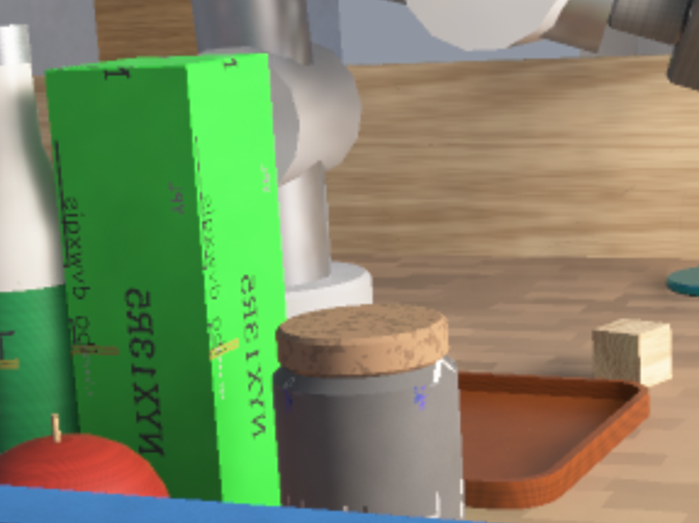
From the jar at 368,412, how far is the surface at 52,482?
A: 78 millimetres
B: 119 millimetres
B
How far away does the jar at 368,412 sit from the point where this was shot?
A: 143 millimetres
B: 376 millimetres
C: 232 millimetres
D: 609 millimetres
D
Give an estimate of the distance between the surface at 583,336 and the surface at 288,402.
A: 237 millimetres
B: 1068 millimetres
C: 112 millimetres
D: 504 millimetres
D
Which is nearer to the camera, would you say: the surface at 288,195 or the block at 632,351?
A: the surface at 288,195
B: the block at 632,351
B
